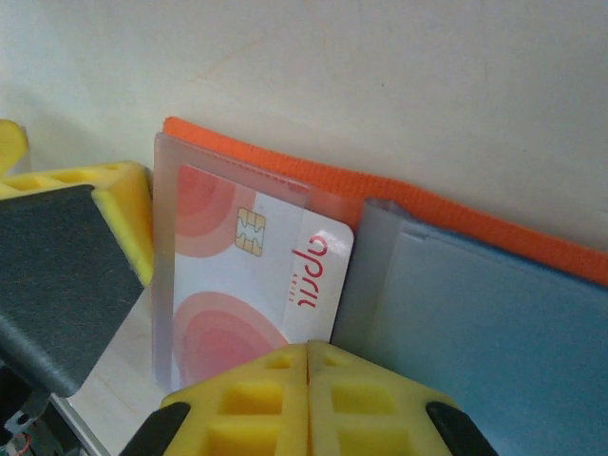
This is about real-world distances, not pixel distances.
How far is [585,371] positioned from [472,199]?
0.037 metres

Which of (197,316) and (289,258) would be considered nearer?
(289,258)

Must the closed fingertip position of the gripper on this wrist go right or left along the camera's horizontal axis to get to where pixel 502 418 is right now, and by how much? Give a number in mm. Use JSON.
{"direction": "right", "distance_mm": 40}

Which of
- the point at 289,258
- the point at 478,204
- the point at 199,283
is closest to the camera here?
the point at 478,204

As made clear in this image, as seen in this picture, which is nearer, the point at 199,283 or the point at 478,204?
the point at 478,204

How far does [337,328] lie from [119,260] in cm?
6.4

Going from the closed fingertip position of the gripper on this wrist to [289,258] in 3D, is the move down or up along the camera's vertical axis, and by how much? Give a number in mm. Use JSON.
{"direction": "up", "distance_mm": 26}

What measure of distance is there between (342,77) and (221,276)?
64 mm

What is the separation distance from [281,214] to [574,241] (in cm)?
6.0

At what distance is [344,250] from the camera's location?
3.39 inches

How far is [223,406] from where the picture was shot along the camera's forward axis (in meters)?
0.067

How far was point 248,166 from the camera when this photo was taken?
97 millimetres

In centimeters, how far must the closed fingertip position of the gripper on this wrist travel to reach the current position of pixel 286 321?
1.2

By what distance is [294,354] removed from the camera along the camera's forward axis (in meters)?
0.083

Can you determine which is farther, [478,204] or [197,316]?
[197,316]

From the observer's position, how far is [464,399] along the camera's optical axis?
80 mm

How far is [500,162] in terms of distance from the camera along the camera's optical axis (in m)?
0.069

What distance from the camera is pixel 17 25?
0.521 feet

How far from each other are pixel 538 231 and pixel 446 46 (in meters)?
0.038

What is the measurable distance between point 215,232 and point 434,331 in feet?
0.208

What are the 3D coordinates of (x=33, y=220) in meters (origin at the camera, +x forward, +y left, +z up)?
(0.084, 0.061, 0.002)

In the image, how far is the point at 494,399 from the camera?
76mm

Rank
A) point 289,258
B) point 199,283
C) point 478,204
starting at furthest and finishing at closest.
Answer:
point 199,283 → point 289,258 → point 478,204

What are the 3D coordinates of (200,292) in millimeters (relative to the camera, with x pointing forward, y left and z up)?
(117, 32, -20)

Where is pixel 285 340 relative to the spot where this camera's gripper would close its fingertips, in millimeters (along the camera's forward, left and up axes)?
(9, 6, 3)

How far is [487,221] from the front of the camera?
72 mm

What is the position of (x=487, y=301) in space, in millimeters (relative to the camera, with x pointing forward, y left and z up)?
(72, -36, -14)
